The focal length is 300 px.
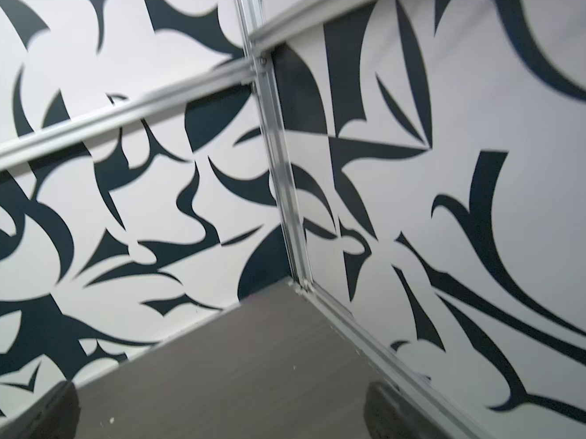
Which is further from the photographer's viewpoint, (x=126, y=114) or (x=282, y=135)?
(x=282, y=135)

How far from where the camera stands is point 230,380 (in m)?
0.449

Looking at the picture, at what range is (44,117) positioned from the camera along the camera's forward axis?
0.373m

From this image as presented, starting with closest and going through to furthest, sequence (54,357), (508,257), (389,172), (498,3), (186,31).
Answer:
(498,3), (508,257), (389,172), (186,31), (54,357)

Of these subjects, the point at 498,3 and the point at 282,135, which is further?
the point at 282,135

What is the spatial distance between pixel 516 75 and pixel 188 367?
52.3cm

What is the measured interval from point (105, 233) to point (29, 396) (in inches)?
13.48

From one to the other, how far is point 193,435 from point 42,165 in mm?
440

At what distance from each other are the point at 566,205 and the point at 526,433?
0.239 metres

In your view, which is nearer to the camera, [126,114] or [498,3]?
[498,3]

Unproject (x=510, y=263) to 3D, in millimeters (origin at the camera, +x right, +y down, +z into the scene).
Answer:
(188, 37, 317)

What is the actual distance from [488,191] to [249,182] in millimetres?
371

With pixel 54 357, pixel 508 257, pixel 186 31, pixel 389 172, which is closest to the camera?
pixel 508 257

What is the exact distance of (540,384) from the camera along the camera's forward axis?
0.335 metres

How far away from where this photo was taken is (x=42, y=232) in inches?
16.33

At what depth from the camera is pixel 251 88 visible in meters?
0.523

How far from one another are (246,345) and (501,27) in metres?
0.475

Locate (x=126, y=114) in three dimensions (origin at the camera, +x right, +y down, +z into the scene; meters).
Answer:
(-0.257, -0.153, 0.417)

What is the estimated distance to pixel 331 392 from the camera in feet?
1.394

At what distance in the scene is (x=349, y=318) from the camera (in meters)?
0.536

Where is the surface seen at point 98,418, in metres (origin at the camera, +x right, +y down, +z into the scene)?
(-0.309, 0.300, 0.412)

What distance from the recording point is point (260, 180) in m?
0.584

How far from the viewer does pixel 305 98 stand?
47.3 centimetres
